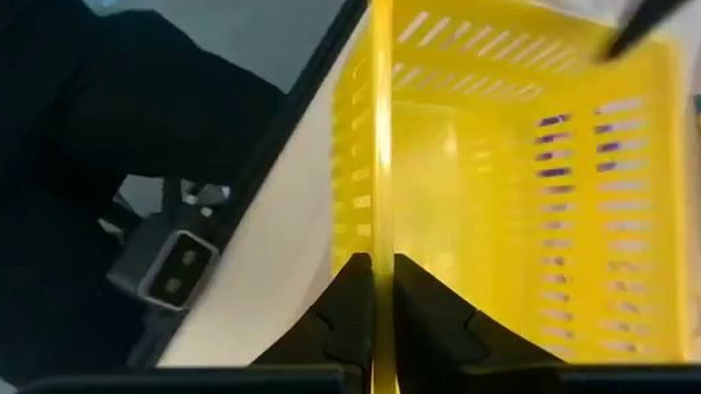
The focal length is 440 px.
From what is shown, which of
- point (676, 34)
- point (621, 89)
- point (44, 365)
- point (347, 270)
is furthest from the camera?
point (44, 365)

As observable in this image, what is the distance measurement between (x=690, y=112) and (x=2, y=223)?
0.582 meters

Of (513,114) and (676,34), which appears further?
(676,34)

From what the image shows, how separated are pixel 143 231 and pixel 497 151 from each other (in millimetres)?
194

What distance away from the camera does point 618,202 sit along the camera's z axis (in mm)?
163

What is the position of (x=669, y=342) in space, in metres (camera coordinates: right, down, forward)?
(0.108, 0.049, 0.146)

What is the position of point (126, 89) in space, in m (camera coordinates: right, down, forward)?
(-0.246, -0.118, 0.479)

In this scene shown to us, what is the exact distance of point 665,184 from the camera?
149 millimetres

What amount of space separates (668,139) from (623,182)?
0.80 inches

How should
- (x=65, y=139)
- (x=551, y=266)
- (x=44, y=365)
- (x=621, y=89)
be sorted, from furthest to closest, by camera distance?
(x=65, y=139) > (x=44, y=365) > (x=551, y=266) > (x=621, y=89)

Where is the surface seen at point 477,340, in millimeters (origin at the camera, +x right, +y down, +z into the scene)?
(19, 21, 64)

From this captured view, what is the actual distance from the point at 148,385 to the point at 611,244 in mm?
175

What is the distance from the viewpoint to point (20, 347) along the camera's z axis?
395 millimetres

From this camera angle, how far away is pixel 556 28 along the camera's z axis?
0.137m

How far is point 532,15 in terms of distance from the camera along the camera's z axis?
0.130 metres

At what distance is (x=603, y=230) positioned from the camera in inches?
6.60

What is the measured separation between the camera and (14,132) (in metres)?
0.443

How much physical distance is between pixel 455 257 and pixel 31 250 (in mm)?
435

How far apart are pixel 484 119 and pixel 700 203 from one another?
15.1 cm

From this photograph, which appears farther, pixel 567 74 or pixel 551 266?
pixel 551 266

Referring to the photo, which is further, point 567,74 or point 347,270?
point 567,74

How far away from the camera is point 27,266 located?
41.9 cm

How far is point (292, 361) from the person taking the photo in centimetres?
5.8
